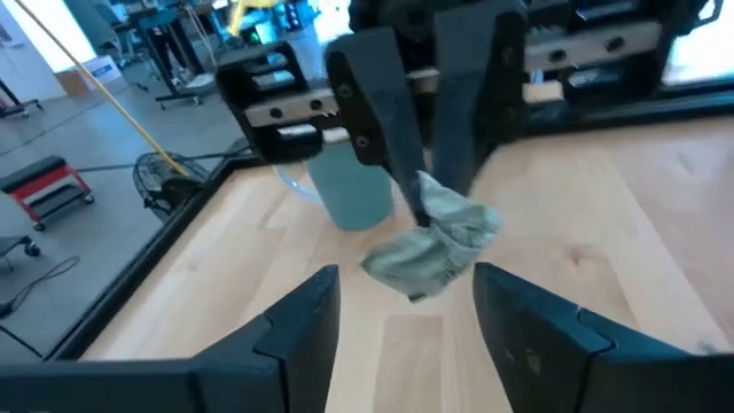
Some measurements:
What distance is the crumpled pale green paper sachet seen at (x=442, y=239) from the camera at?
about 0.101 m
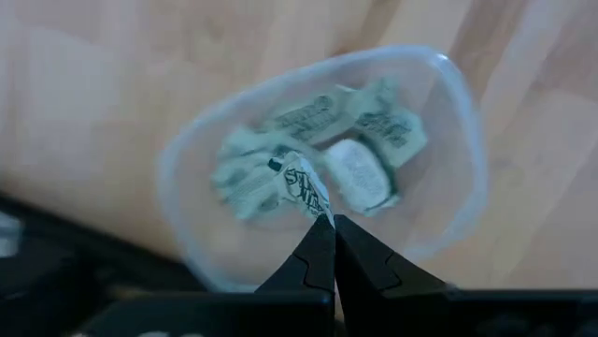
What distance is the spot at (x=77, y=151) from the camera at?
about 0.195 m
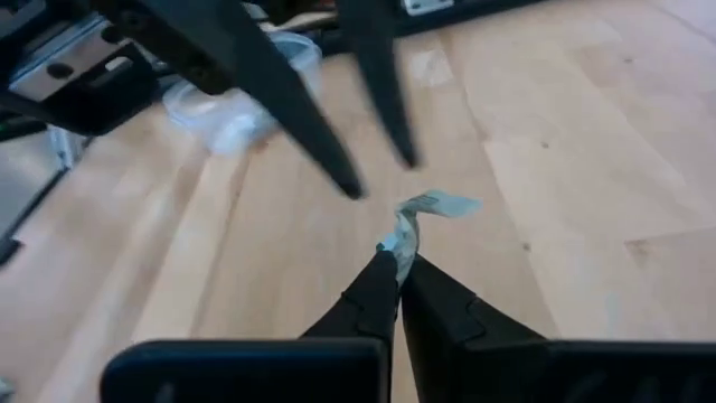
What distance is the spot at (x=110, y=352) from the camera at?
about 0.214 m
